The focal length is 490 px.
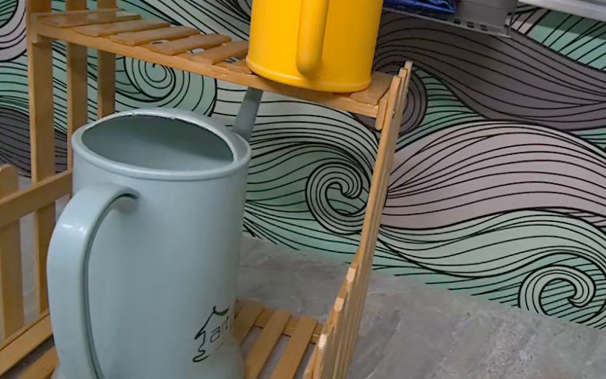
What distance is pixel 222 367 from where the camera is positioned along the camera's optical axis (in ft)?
1.325

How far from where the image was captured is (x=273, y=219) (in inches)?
28.77

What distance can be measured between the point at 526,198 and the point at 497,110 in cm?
11.6

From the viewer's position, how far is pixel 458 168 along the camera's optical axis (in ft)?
2.062

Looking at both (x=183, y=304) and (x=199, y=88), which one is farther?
(x=199, y=88)

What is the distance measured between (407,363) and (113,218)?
342mm

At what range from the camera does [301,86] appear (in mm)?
333

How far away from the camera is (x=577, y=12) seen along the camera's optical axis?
503mm

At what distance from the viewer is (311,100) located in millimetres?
349

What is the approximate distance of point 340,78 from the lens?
0.337m

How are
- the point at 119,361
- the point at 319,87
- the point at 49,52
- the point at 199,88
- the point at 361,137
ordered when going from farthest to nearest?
the point at 199,88 → the point at 361,137 → the point at 49,52 → the point at 119,361 → the point at 319,87

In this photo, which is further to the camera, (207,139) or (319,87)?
(207,139)

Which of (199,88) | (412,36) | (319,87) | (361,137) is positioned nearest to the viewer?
(319,87)

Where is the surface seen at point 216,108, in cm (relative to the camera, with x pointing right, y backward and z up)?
(-11.6, -70.7, 11.0)

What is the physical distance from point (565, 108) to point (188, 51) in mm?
445

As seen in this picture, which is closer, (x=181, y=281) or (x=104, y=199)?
(x=104, y=199)

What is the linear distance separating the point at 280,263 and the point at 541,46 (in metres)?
0.415

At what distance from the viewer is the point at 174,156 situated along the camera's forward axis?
14.76 inches

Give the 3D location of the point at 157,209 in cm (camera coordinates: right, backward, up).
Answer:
(-8.8, -32.3, -1.0)

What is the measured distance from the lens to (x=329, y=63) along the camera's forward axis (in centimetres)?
32.8

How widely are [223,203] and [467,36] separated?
39.0cm

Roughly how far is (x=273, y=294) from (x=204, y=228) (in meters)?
0.277

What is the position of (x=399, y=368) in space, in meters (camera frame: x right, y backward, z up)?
(0.105, -0.517, -0.173)
